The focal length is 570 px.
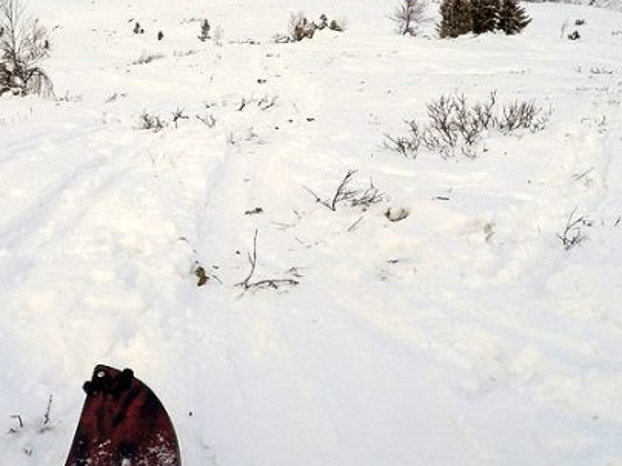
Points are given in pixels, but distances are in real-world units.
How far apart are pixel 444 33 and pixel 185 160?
1291 centimetres

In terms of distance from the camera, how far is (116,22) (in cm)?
2369

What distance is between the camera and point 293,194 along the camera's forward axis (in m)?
5.08

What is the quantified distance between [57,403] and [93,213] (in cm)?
227

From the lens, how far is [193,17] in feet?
78.9

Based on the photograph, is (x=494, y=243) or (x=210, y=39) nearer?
(x=494, y=243)

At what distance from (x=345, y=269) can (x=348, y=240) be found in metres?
0.43

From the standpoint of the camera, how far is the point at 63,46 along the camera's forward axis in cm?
1887

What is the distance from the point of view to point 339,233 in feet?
14.2

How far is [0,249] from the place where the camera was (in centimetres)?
353

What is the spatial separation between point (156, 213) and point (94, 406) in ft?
7.93

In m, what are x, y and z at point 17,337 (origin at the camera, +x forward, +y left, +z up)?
(2.69, 1.53, -0.54)

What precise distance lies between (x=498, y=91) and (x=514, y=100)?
47.3 inches

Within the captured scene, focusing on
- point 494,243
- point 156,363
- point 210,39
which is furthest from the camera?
point 210,39

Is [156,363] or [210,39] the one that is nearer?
[156,363]

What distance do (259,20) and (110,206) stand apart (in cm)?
2043

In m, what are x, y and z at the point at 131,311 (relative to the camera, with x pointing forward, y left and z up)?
(3.05, 1.02, -0.44)

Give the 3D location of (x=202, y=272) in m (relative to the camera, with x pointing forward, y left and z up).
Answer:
(3.52, 0.71, -0.25)

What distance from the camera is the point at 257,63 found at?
42.7ft

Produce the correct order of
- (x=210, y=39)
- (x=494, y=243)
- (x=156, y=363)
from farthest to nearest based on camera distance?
1. (x=210, y=39)
2. (x=494, y=243)
3. (x=156, y=363)

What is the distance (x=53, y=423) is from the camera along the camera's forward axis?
7.20 feet

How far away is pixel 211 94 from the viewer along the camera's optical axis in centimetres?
985
